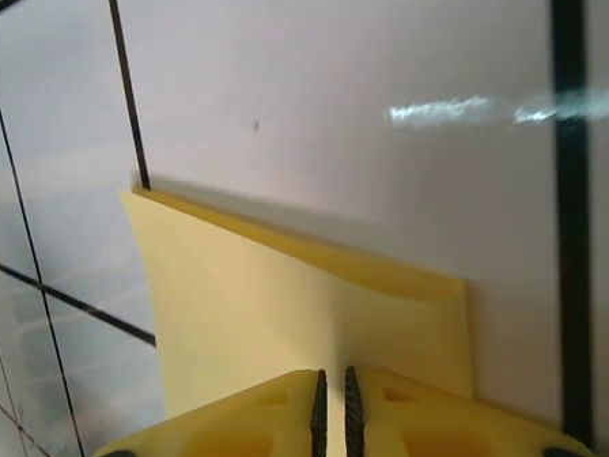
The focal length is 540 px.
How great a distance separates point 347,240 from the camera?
88 millimetres

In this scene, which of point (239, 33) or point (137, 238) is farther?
point (137, 238)

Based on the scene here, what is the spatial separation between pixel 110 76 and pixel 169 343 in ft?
0.227

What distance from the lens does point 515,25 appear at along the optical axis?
0.195ft

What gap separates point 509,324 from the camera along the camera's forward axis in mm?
71

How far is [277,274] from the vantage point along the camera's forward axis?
0.099 metres

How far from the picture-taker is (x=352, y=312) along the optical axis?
8.8cm

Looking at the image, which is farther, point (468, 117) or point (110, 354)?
point (110, 354)

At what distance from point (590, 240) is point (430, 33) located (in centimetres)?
3.2

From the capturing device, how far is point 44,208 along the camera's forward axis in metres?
0.189

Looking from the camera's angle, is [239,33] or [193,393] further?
[193,393]

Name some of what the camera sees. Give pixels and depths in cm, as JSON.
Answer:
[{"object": "paper", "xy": [287, 314], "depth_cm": 10.1}]

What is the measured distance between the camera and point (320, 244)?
9.3 cm

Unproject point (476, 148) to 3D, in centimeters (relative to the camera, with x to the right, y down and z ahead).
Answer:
(2.2, -1.0, 6.7)

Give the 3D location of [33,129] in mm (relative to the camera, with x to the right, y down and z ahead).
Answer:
(-89, -32, 177)

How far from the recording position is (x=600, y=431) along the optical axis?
66 mm

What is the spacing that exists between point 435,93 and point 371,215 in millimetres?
22

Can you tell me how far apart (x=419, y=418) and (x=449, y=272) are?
0.066ft
